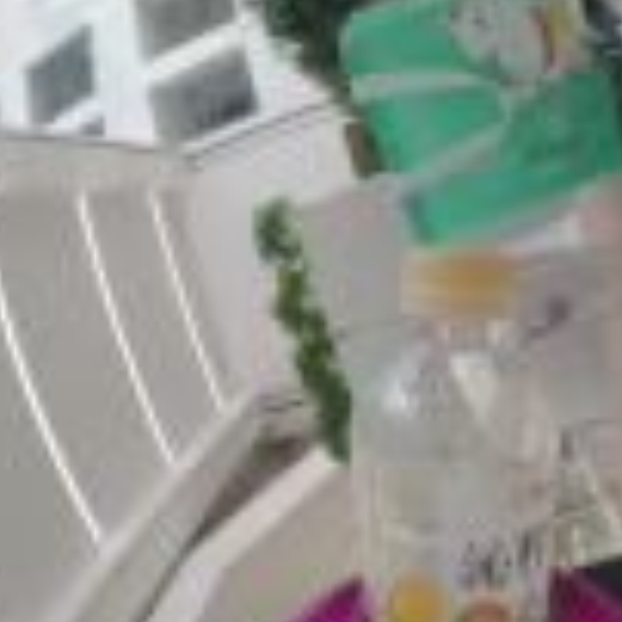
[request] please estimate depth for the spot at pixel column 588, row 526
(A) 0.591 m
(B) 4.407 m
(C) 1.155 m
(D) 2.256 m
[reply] (B)
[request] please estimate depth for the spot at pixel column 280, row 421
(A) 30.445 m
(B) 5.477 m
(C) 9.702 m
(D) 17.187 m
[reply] (C)
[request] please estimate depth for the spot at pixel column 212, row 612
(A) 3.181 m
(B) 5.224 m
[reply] (B)
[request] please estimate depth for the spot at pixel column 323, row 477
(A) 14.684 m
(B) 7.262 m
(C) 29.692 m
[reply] (B)
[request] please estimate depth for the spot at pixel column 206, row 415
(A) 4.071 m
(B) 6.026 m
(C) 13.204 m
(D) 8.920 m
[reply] (D)
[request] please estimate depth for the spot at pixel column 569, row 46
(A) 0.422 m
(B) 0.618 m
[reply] (A)
